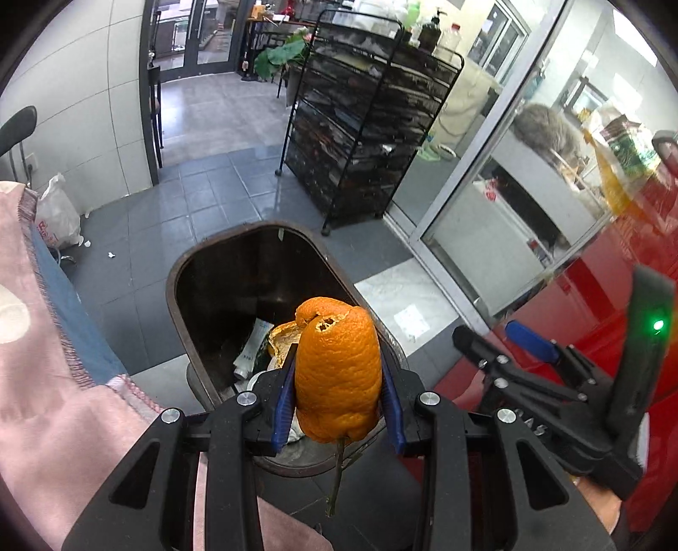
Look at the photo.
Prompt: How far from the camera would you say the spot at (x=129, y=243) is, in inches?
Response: 31 inches

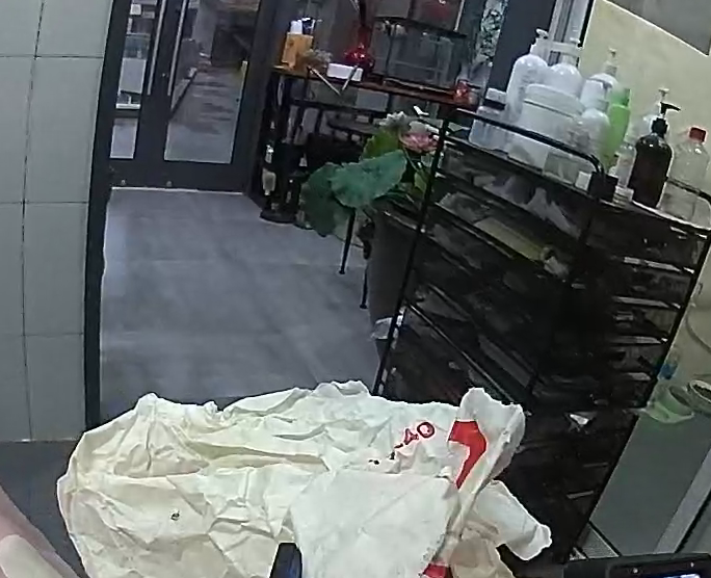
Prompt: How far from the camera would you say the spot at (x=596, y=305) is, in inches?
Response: 40 inches

